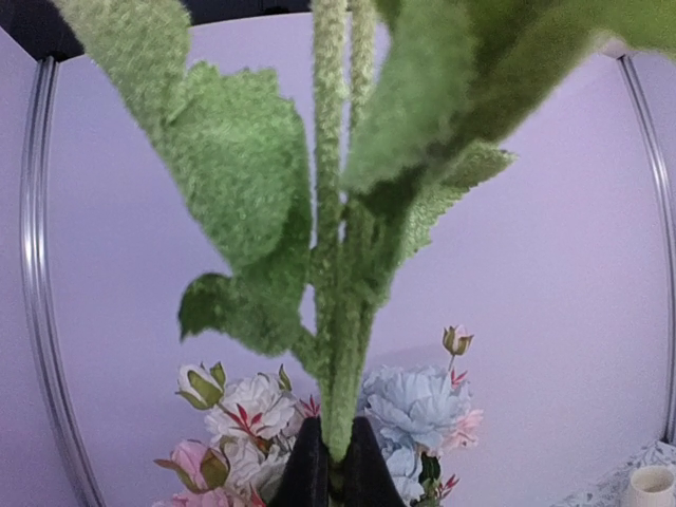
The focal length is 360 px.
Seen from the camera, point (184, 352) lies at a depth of 0.436 m.
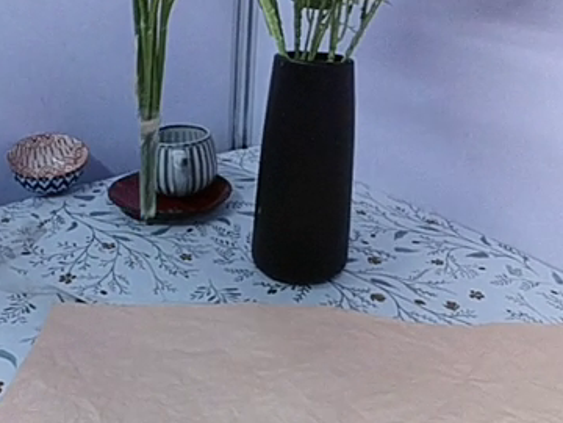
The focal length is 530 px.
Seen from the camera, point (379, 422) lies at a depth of 0.348 m.
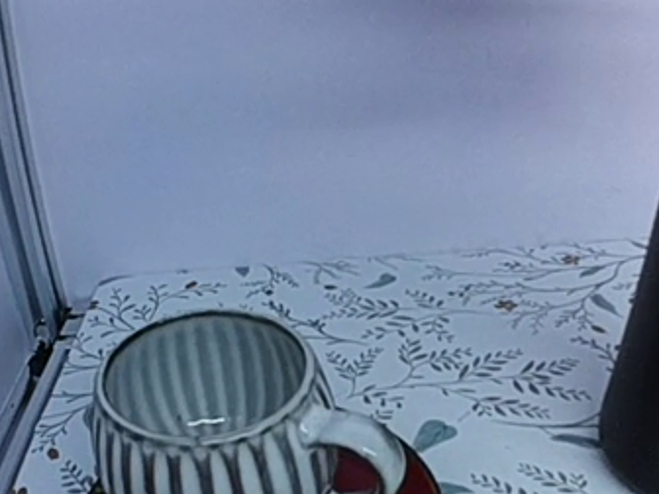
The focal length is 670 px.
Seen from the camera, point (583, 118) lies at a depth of 0.480 m.
